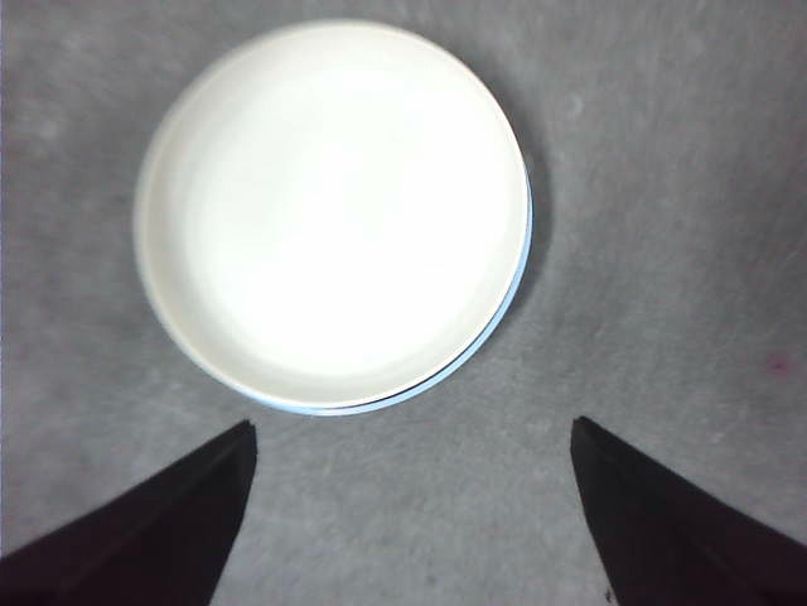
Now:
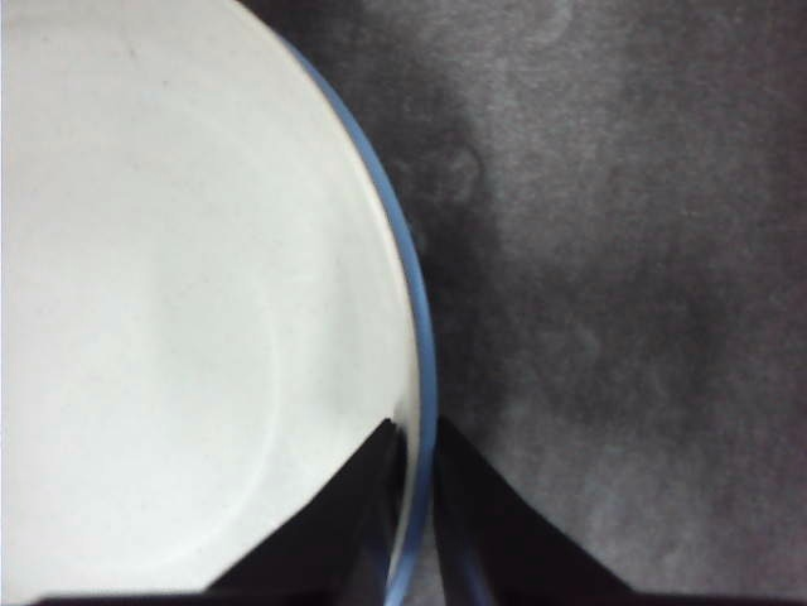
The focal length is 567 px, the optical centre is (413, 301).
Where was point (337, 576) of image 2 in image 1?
on the gripper
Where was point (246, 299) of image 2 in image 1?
[422, 205]
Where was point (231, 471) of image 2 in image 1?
[400, 284]
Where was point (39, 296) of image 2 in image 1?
[306, 189]
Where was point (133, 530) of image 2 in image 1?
[339, 310]
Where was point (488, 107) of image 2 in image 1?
[552, 138]
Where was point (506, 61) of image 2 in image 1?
[563, 121]
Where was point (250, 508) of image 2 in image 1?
[409, 301]
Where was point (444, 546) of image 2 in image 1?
on the gripper
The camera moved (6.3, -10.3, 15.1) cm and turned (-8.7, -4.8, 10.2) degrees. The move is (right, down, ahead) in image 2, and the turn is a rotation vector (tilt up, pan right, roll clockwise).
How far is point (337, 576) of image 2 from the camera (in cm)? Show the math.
Match in image 1: it moves with the camera, so can't triangulate
Estimated depth ≈ 6.9 cm
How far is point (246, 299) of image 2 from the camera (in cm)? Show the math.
Match in image 1: (422, 205)
Lens distortion: small
With the camera's turn undone = (422, 205) rotated by (8.7, 4.8, -10.2) degrees = (445, 109)
Parallax in x = 445 - 246 = 199 px
Pixels from centre = 445 - 413 = 32 px
Depth = (focal length * move right - pixels from centre * move ahead) / parallax = (567 * 6.3 - 32 * 15.1) / 199 = (3572.1 - 483.2) / 199 = 3088.9 / 199 = 15.5 cm
